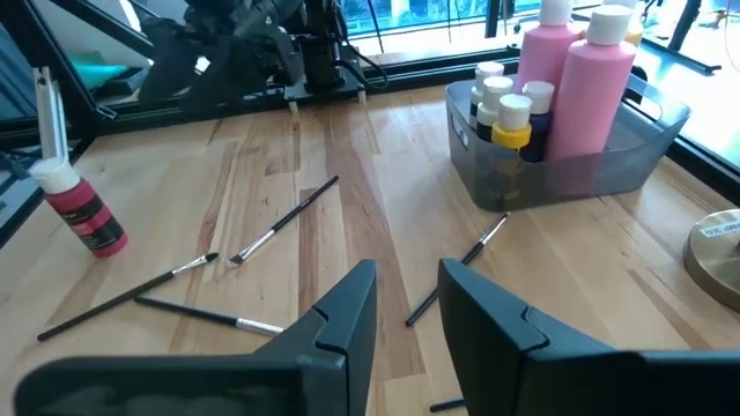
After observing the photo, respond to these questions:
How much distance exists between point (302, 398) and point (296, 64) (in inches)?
14.14

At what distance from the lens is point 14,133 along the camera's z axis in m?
0.56

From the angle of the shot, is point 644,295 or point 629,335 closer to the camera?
point 629,335

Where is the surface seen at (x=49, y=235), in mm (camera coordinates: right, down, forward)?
(-352, 29, 397)

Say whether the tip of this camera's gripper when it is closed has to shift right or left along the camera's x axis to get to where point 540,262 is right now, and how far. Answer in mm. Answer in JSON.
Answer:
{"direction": "right", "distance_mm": 127}

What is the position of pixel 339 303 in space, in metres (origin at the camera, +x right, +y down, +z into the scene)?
(-0.008, 0.019, 0.075)

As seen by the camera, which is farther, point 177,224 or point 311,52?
point 311,52

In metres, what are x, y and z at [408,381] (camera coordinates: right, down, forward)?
(0.021, 0.117, 0.250)

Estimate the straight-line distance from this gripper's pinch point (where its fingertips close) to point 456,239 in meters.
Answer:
0.24

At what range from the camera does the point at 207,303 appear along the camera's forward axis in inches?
12.33

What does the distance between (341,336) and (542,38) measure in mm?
354

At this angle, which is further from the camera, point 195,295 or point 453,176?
point 453,176

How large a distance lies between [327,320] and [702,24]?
406.4cm

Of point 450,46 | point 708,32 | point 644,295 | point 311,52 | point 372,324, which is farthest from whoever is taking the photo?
point 708,32

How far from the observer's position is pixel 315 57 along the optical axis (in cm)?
55.2

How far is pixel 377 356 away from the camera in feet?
0.87

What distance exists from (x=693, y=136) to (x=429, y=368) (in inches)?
15.13

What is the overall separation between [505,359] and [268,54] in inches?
13.98

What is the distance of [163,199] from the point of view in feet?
1.41

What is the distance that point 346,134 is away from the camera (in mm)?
507

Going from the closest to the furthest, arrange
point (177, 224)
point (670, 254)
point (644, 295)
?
point (644, 295) < point (670, 254) < point (177, 224)

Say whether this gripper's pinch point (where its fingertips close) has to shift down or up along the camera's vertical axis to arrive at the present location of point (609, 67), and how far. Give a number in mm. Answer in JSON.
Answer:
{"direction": "up", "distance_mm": 127}

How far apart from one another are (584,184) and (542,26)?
5.93 inches

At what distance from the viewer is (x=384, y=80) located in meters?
0.58

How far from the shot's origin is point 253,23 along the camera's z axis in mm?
337

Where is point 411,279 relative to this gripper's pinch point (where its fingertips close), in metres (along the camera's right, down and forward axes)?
(0.017, 0.041, 0.205)

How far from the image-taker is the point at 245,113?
1.902ft
